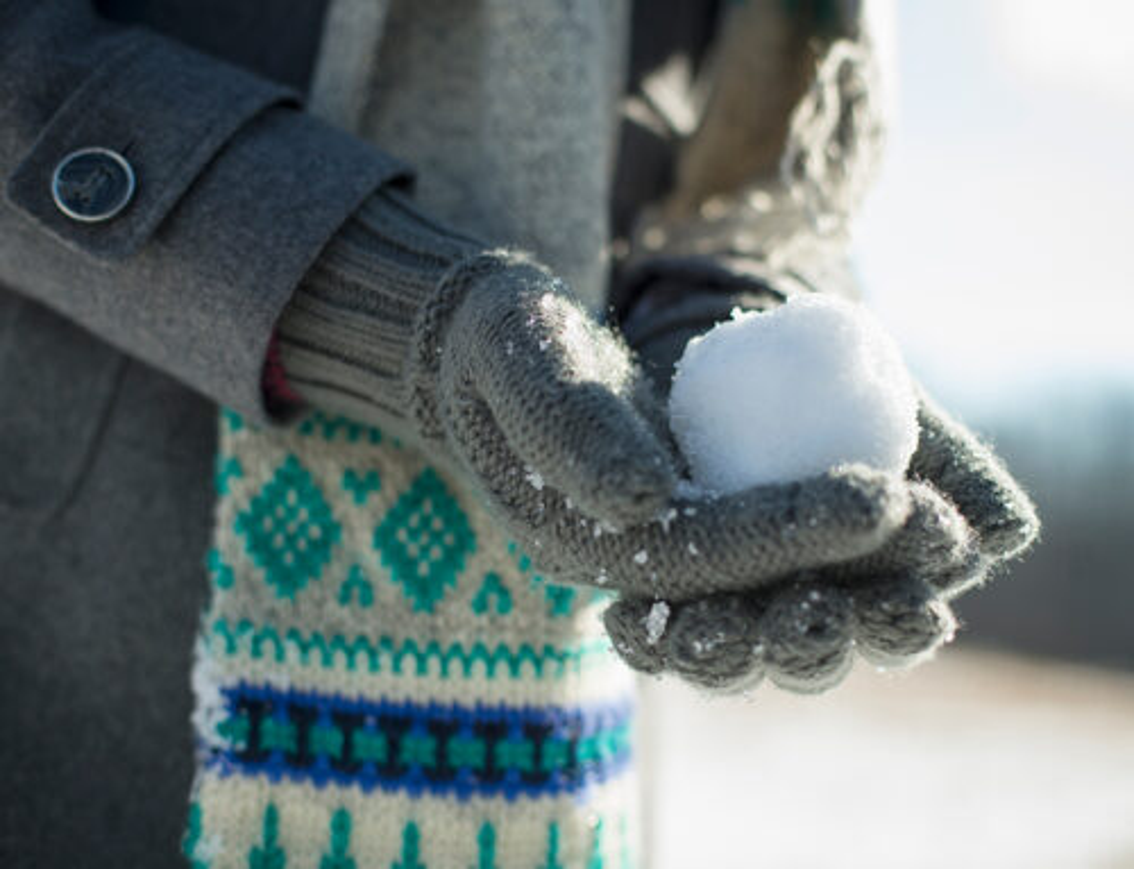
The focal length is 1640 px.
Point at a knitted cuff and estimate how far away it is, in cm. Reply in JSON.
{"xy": [368, 309], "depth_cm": 54.6}
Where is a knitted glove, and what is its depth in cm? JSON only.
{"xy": [545, 418], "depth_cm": 45.7}
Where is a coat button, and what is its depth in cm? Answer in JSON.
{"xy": [94, 184], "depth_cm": 53.8}
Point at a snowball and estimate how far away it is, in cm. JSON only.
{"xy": [792, 395], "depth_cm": 50.4}
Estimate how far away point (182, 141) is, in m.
0.543
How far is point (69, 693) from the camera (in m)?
0.594
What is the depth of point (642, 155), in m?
0.737
